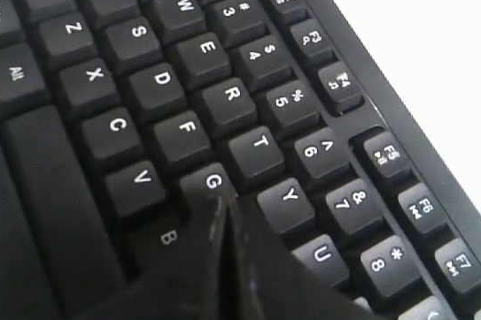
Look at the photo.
gripper pushed 7 cm where it points... still short of the keyboard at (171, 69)?
Answer: Nope
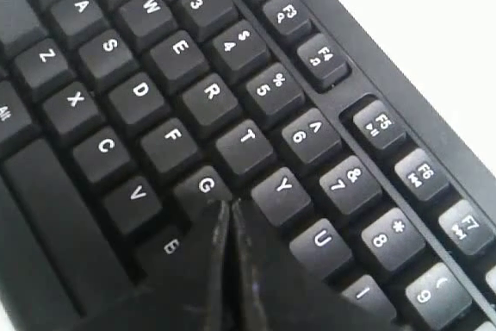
gripper pushed 8 cm where it points... still short of the keyboard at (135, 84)?
Answer: Nope
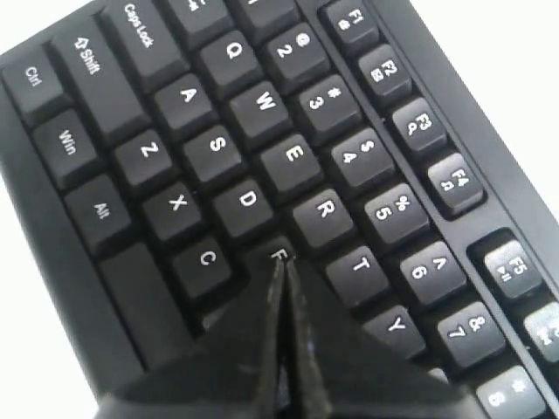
gripper pushed 5.1 cm where it points... still short of the keyboard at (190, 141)?
Answer: Nope
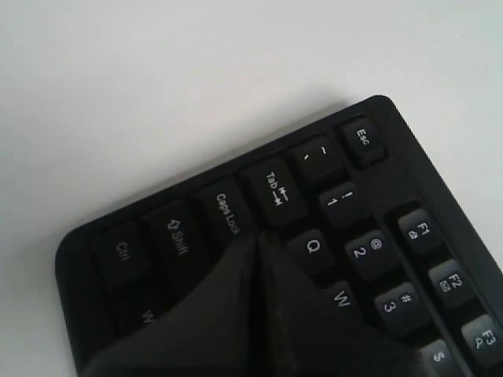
gripper pushed 4 cm where it points... still short of the keyboard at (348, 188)?
Answer: Nope
